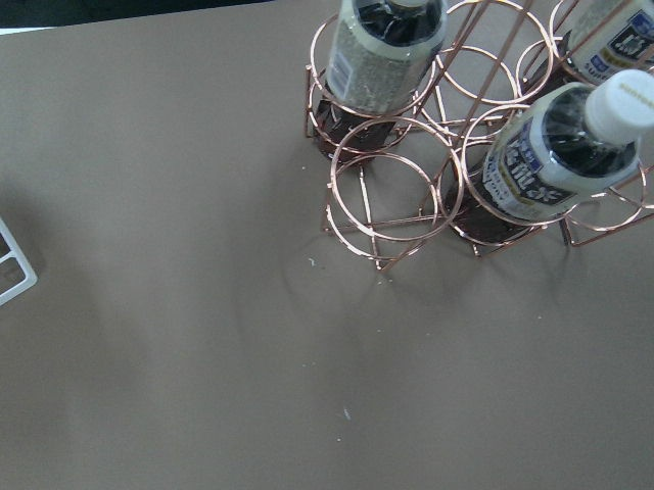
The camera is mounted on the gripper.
[INFO] depth of the surface at (562,454): 15.1 inches
[INFO] camera depth of the surface at (567,238): 16.9 inches
[INFO] the surface at (567,238) ↔ the surface at (562,454) distance: 7.2 inches
[INFO] farther item, the surface at (508,16) vs the surface at (532,313): the surface at (508,16)
[INFO] depth to the surface at (68,41): 17.4 inches
